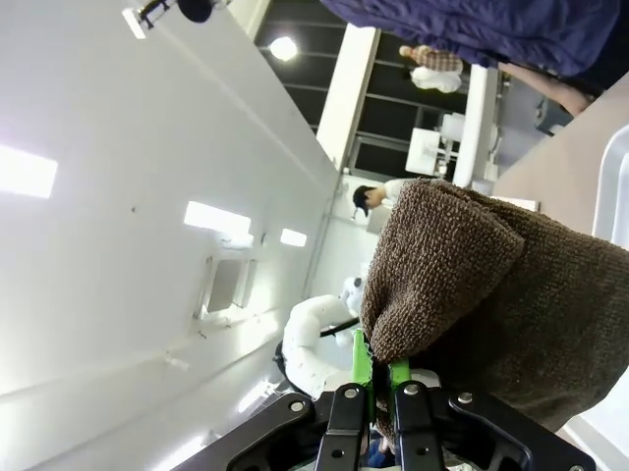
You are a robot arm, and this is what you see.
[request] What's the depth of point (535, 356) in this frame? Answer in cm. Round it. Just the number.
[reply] 12
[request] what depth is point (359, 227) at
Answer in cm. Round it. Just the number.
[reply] 637
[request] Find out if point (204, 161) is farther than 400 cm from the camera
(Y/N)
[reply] N.
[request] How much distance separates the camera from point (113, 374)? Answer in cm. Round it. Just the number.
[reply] 205
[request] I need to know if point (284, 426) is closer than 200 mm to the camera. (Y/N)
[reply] Y.
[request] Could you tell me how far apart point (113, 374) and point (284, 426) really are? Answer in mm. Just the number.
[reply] 2485
